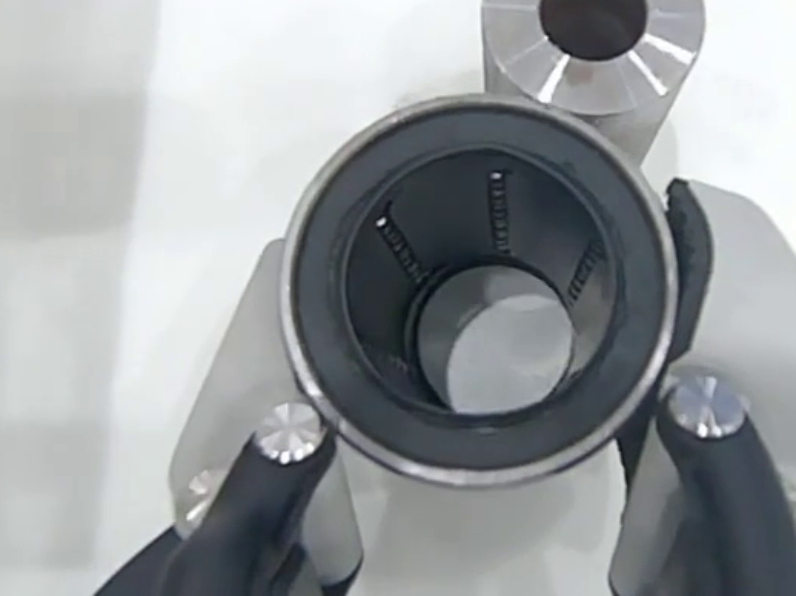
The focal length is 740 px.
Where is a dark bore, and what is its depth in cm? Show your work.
Location: (590, 11)
Edges: (540, 13), (646, 13)
Size in the image = 646 - 540 = 106 px
Actual size: about 1.8 cm
Distance from the camera = focal length * actual size / size in the image = 740 * 1.8 / 106 = 12.6 cm
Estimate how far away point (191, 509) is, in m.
0.083
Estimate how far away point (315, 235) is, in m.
0.097
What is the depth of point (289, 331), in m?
0.095
